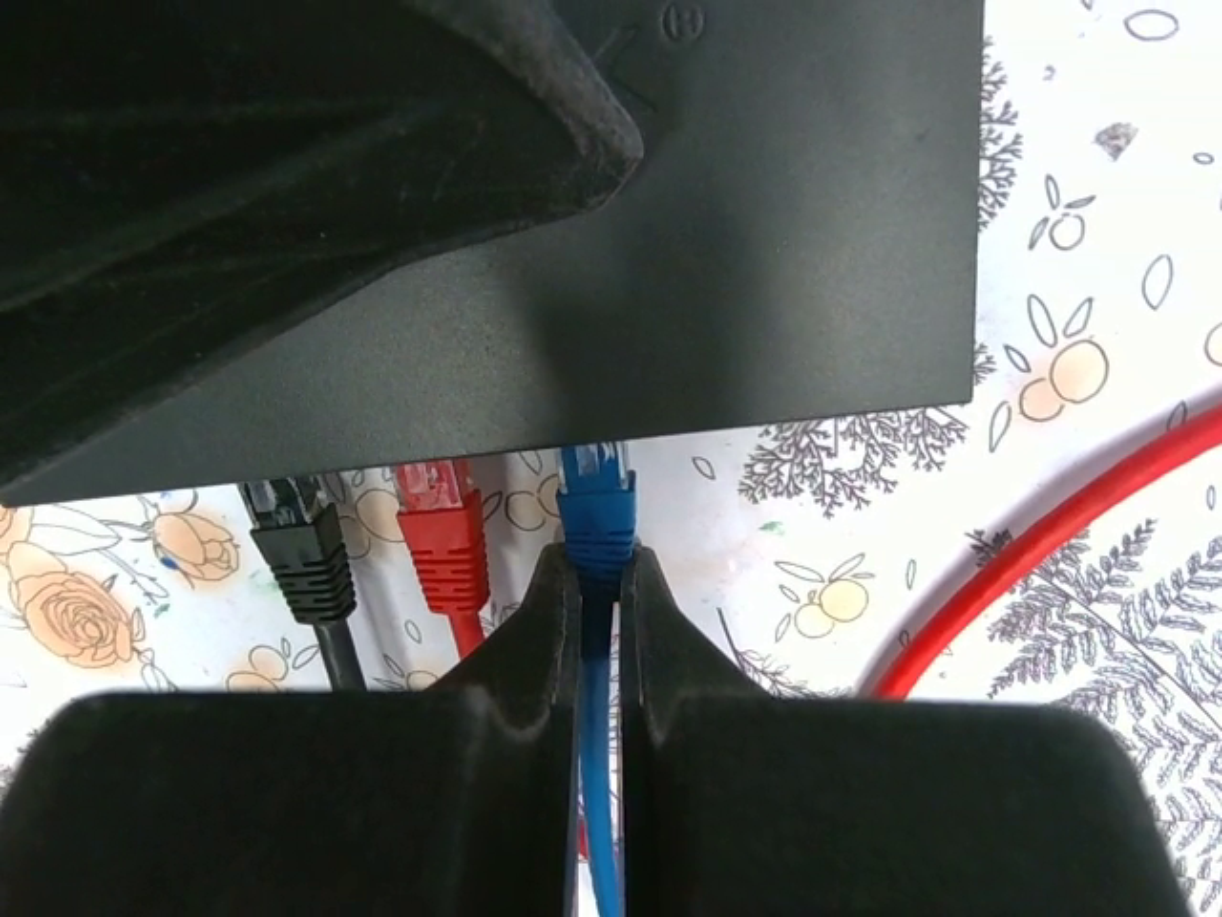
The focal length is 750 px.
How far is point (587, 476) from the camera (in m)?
0.127
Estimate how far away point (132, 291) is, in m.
0.063
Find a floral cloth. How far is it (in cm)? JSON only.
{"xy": [808, 539], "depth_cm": 14.7}
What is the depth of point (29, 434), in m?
0.061
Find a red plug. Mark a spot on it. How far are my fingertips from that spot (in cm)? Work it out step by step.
Where the fingertips would meet: pixel (604, 563), depth ≈ 14.9 cm
Red plug: pixel (440, 495), depth ≈ 13.3 cm
Ahead = object depth − fingertip depth = 13.3 − 14.9 = -1.6 cm
Right of the fingertips ≈ -2.9 cm
Down from the fingertips ≈ -1.4 cm
Straight-line distance = √(ahead² + right² + down²) = √((-1.6)² + (-2.9)² + (-1.4)²) = 3.6 cm
